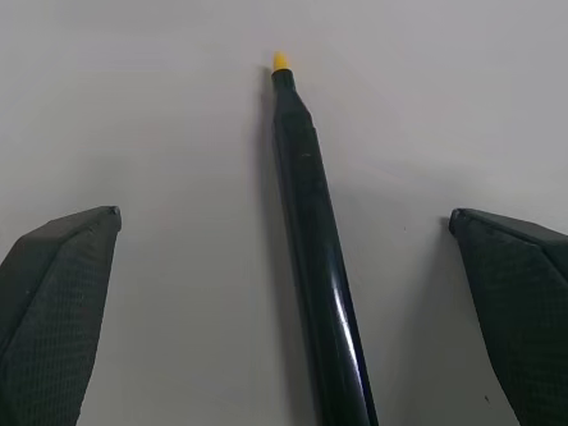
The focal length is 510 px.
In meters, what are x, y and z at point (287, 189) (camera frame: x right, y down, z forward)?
(0.000, -0.005, 0.105)

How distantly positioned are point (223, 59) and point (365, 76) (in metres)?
0.035

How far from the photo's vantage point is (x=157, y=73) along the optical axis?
12.1 cm

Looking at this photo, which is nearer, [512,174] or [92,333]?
[92,333]

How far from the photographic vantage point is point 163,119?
11.6cm

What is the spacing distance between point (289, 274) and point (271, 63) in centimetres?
5.3

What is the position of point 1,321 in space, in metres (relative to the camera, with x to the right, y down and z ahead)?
(-0.033, 0.013, 0.058)

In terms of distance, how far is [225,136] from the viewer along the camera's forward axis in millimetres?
114

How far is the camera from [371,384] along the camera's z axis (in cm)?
9.1

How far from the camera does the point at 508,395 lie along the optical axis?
87 millimetres

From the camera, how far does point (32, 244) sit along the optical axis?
0.070m

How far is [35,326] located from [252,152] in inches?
2.46

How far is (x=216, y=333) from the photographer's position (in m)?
0.095

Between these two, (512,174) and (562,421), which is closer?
(562,421)

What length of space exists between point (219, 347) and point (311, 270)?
22 mm

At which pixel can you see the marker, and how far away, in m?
(316, 262), 0.097 m

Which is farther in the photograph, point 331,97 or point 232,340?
point 331,97

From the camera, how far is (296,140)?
0.352 feet
